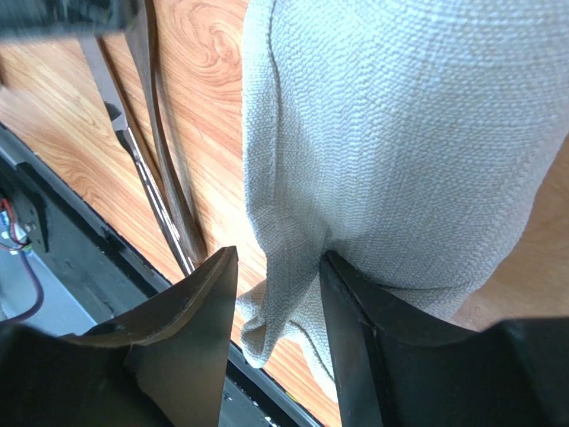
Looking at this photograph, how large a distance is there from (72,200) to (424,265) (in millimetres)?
319

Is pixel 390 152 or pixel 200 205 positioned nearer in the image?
pixel 390 152

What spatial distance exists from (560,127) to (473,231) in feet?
0.103

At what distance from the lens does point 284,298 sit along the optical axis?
0.146 meters

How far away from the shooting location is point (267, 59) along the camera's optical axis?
104 mm

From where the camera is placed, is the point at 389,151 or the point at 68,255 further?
the point at 68,255

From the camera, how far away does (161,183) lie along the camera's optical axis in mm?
213

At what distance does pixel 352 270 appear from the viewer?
117 millimetres

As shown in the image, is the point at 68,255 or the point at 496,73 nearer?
the point at 496,73

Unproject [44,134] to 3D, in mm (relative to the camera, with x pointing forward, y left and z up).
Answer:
(295, 187, 62)

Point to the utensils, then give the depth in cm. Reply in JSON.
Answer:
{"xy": [162, 169], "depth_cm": 19.2}

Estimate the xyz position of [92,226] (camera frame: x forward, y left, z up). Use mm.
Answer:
(328, 165, -11)

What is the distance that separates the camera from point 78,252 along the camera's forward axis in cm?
34.7

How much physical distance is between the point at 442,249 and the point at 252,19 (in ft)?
0.269

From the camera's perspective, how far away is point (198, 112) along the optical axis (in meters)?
0.172

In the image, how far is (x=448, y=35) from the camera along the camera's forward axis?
0.076 m

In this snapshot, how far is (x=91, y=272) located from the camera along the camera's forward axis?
348 millimetres

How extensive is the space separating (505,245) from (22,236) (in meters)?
0.475
